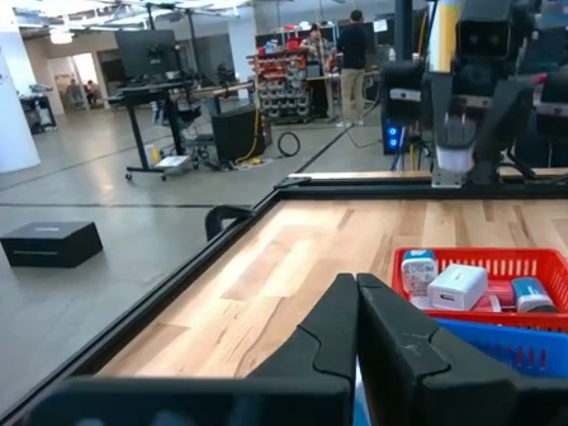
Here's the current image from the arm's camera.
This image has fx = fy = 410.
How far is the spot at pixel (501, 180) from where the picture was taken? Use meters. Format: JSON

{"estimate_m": 0.66}

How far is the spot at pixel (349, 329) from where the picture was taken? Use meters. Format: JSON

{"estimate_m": 0.07}

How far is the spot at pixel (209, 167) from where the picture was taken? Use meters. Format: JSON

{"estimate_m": 4.30}

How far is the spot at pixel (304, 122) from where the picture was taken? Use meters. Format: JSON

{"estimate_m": 5.15}

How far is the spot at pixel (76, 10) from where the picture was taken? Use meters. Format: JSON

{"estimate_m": 4.97}

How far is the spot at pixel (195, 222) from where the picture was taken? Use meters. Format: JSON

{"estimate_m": 3.06}

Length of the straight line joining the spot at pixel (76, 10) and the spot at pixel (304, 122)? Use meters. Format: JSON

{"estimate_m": 2.94}

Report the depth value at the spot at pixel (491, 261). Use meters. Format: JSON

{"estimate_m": 0.39}

